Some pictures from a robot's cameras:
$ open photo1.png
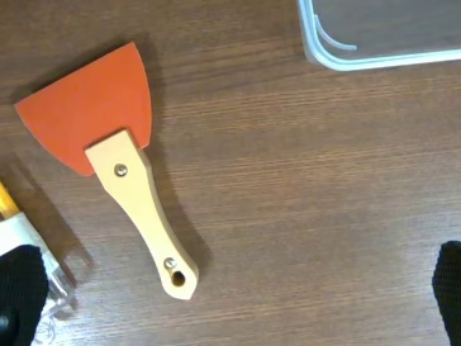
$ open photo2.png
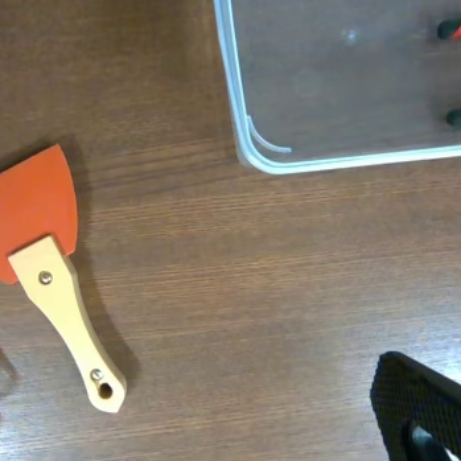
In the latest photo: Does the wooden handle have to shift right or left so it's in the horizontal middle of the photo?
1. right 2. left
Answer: 1
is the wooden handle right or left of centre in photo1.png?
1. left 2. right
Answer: 1
